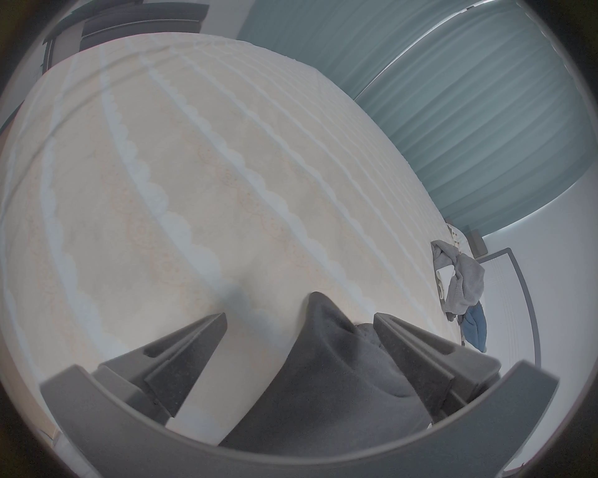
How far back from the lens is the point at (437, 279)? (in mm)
~324 millimetres
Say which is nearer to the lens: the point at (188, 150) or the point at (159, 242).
the point at (159, 242)
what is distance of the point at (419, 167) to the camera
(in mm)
~1066 millimetres
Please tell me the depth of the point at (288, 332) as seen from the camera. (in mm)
~105 millimetres
